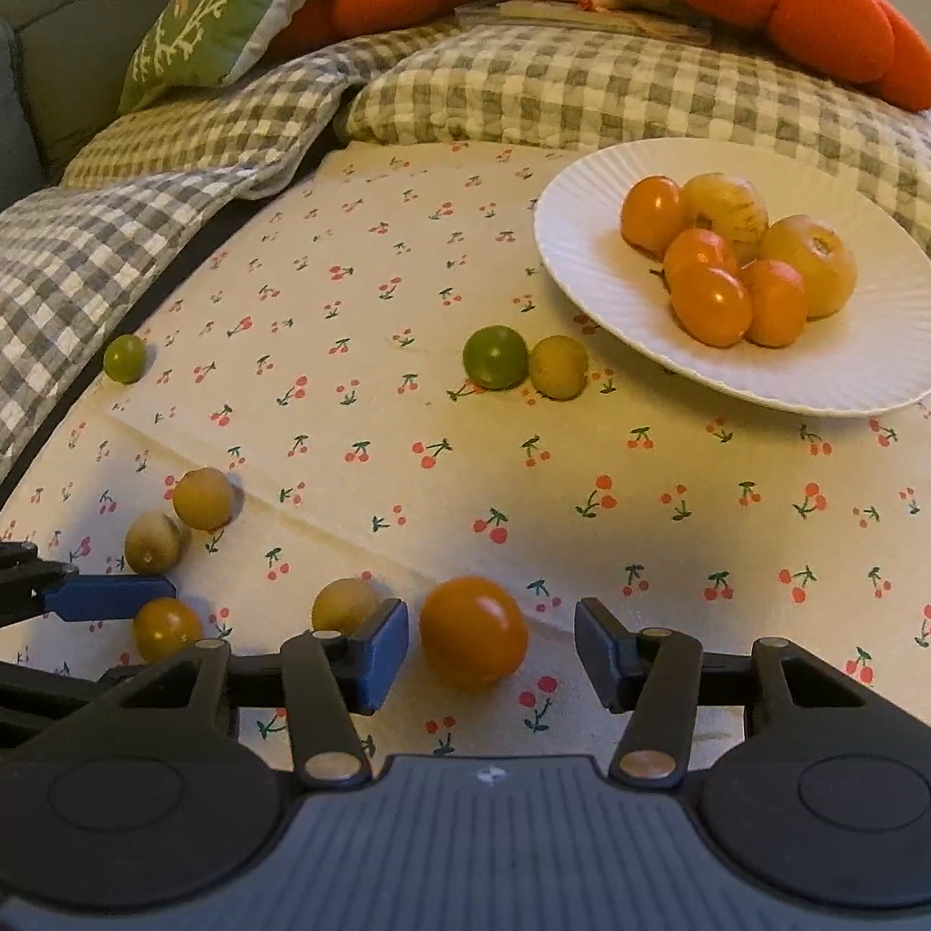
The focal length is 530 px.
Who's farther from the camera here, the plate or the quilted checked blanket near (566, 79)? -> quilted checked blanket
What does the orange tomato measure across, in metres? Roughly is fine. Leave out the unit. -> 0.03
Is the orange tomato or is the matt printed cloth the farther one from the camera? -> matt printed cloth
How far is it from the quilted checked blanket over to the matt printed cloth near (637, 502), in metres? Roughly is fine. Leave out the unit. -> 0.31
